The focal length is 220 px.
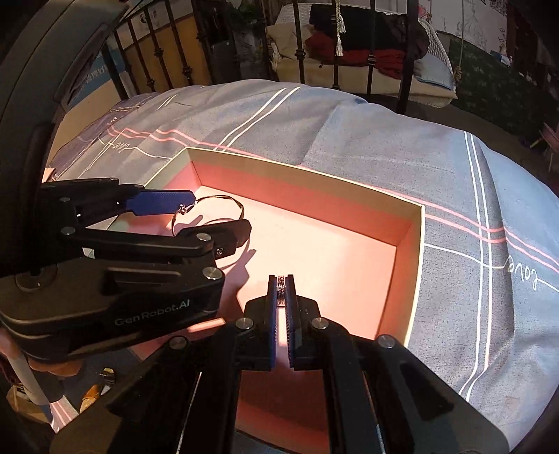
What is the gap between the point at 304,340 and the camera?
0.073 metres

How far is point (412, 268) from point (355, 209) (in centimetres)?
5.9

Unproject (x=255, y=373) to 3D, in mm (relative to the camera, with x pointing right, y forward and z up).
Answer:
(-15, 113, -94)

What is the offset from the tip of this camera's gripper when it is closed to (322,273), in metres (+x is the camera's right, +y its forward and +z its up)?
(0.030, 0.019, 0.003)

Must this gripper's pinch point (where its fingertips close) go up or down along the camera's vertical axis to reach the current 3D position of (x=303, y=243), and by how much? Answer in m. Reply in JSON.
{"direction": "up", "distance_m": 0.023}

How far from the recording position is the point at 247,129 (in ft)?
0.851

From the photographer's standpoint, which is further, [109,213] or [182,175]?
[182,175]

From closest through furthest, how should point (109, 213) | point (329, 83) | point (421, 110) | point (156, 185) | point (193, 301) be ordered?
point (193, 301) → point (109, 213) → point (156, 185) → point (329, 83) → point (421, 110)

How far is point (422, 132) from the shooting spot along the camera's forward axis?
0.747 ft

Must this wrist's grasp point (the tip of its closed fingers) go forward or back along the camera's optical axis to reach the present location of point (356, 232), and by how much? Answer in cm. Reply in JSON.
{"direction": "forward", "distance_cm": 3.3}

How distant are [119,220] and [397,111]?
31.77 inches

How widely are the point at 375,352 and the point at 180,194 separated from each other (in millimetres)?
159

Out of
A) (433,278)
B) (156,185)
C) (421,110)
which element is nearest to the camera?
(433,278)

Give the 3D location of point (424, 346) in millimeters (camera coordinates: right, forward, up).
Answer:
(96, 101, -80)

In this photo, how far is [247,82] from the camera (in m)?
0.341

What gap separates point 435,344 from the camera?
0.099 metres

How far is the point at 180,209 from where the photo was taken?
15.7cm

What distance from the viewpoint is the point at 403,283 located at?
0.109 meters

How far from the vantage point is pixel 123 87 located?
718 mm

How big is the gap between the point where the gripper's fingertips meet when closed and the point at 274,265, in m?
0.027

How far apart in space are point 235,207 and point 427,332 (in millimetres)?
185

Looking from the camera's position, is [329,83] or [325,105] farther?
[329,83]

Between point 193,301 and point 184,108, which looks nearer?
point 193,301

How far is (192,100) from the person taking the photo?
34.4 centimetres

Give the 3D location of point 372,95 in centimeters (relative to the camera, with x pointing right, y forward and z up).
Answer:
(50.0, 91.6, 69.8)
